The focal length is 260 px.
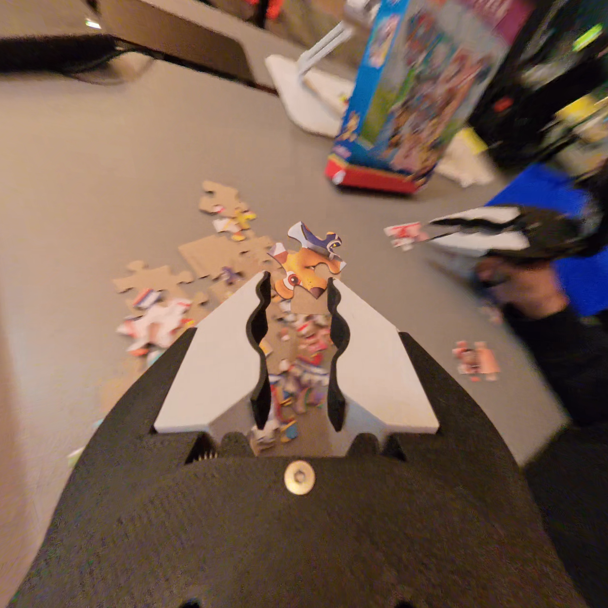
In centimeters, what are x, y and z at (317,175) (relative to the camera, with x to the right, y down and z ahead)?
(1.9, -17.6, 35.0)

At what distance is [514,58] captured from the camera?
392 mm

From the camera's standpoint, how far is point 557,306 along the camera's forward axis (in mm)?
372

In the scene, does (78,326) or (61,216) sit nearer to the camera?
(78,326)

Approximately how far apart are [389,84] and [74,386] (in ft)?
1.28

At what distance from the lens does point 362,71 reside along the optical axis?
0.929ft

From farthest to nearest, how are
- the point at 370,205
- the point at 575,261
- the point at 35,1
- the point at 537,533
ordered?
1. the point at 575,261
2. the point at 370,205
3. the point at 35,1
4. the point at 537,533

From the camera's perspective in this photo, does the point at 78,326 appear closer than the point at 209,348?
No

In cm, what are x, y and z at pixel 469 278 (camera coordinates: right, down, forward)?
(27.5, -4.2, 42.3)

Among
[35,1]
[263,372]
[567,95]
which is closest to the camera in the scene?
[263,372]

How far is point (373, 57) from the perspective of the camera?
10.59 inches

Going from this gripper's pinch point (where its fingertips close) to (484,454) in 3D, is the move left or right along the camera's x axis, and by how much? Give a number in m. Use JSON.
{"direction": "right", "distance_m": 0.041}

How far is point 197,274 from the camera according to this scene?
217 mm

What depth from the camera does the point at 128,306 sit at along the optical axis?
0.18 meters

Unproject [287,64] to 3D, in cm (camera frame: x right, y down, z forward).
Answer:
(-2.8, -40.1, 42.7)

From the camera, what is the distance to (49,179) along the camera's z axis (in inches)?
7.73

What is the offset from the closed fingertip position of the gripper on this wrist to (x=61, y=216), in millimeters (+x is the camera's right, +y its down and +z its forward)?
(-180, -50, 37)

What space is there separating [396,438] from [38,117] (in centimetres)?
34.2

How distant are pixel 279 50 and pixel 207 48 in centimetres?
15.4

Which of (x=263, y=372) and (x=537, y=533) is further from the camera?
(x=263, y=372)

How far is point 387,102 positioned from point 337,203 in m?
0.12

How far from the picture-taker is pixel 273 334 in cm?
22.5

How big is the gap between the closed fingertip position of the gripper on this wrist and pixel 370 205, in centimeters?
27.9

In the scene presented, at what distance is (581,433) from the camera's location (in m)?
0.35

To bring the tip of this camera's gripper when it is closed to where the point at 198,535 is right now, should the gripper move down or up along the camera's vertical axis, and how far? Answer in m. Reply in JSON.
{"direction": "down", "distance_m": 0.053}

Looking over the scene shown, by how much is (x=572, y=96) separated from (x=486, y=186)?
2087 mm

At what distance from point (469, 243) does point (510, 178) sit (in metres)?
3.30
